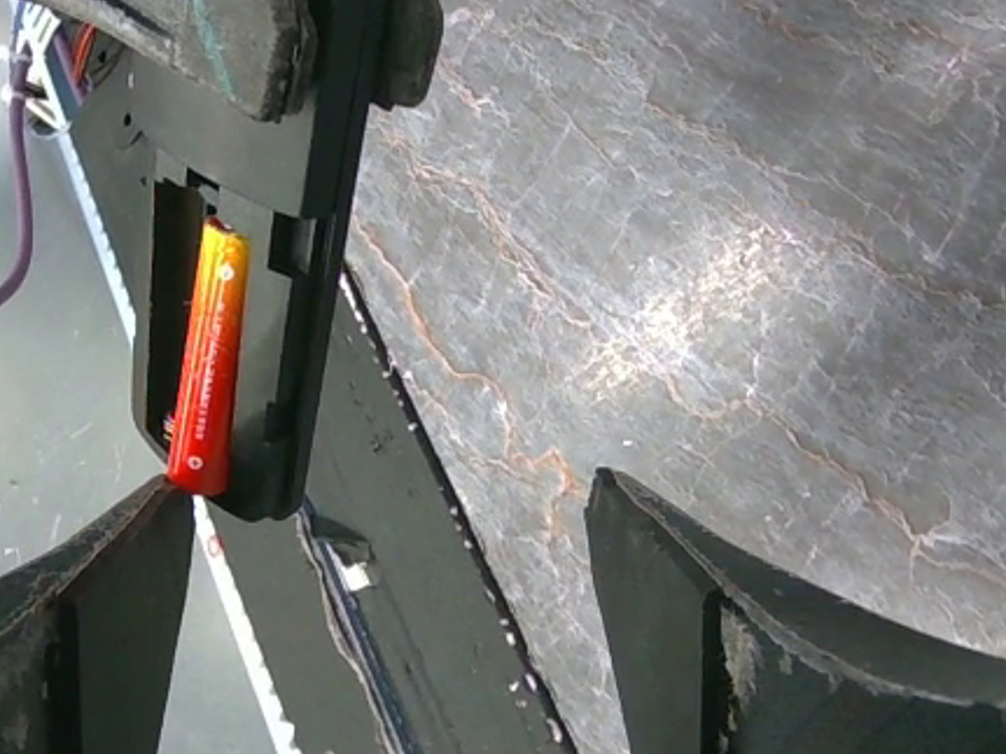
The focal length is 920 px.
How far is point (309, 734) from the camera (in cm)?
34.3
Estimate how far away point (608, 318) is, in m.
0.264
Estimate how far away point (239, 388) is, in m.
0.138
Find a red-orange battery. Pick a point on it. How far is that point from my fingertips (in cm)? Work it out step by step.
Where the fingertips would meet: at (388, 487), depth ≈ 14.9 cm
Red-orange battery: at (211, 351), depth ≈ 13.5 cm
Ahead = object depth - fingertip depth = 13.5 - 14.9 = -1.4 cm
Right of the fingertips ≈ -2.6 cm
Down from the fingertips ≈ -2.2 cm
Distance = √(ahead² + right² + down²) = √((-1.4)² + (-2.6)² + (-2.2)²) = 3.7 cm
